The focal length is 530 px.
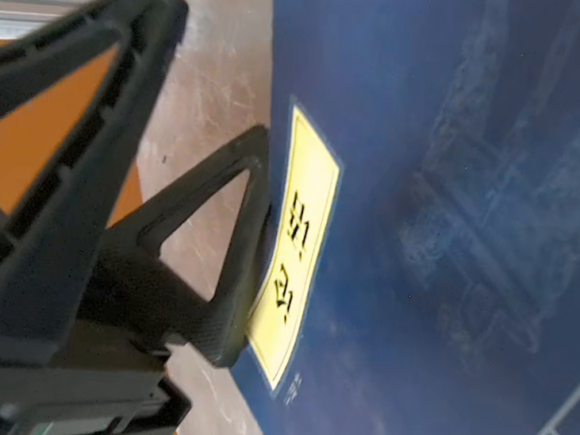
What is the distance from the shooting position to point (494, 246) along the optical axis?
0.321 ft

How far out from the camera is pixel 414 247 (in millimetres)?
122

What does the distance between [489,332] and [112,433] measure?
0.108 m

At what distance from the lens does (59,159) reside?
113 millimetres

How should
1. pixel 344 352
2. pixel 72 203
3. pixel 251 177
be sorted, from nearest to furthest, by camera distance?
pixel 72 203 → pixel 344 352 → pixel 251 177

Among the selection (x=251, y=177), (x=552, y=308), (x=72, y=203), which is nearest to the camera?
(x=552, y=308)

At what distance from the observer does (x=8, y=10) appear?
1.940ft

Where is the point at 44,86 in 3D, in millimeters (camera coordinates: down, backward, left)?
(-28, -132, 55)

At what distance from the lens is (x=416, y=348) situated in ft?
0.414

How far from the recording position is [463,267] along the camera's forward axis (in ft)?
0.352

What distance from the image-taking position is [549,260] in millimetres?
86

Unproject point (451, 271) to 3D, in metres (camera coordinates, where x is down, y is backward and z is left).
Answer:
(0.011, -0.111, -0.035)

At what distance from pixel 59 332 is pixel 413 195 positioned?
3.07 inches

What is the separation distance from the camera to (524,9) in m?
0.083

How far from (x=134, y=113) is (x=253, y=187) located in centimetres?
7.8

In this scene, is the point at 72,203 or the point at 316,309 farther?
the point at 316,309

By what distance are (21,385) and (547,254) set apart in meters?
0.101

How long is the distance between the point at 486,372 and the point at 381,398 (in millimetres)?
45

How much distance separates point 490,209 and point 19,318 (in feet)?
0.291

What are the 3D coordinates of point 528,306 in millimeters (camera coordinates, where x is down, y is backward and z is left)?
(15, -92, -44)

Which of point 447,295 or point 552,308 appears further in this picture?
point 447,295

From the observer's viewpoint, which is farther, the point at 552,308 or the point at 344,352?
the point at 344,352

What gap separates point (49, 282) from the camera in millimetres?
107
